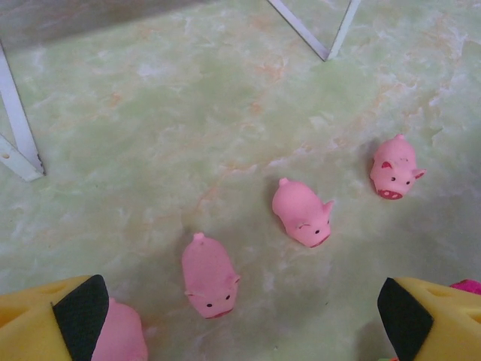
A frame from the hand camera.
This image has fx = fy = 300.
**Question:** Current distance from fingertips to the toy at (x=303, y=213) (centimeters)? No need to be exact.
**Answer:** It's 11 centimetres.

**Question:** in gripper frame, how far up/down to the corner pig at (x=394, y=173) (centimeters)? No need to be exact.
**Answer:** Move 3 centimetres down.

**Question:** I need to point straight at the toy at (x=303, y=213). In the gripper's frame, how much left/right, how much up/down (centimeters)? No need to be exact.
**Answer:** Go 4 centimetres right and 4 centimetres down.

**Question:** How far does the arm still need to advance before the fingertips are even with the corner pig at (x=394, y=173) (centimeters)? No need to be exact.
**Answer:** Approximately 12 centimetres.

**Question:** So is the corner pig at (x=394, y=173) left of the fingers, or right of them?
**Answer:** Right!

